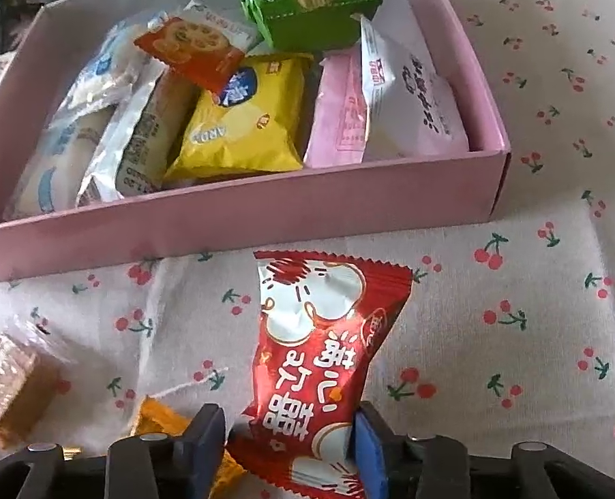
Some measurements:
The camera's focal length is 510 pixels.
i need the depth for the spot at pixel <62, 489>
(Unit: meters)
0.074
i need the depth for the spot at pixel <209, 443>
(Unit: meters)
0.108
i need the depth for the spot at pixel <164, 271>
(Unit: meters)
0.218
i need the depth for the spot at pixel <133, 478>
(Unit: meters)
0.074
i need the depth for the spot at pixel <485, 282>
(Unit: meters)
0.194
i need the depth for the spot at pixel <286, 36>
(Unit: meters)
0.218
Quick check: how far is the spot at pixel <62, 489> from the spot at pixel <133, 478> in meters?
0.015
